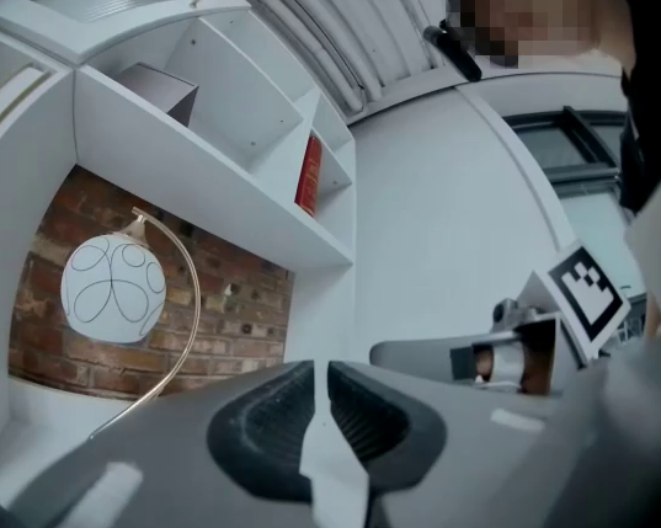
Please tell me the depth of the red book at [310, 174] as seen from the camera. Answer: approximately 43.0 centimetres
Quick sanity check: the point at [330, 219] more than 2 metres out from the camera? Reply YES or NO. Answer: NO
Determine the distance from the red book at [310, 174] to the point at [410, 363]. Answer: approximately 44.4 centimetres
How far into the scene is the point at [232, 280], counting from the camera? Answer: approximately 52.2 centimetres
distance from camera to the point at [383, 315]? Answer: approximately 76.7 centimetres
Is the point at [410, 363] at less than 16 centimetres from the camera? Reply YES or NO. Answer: YES
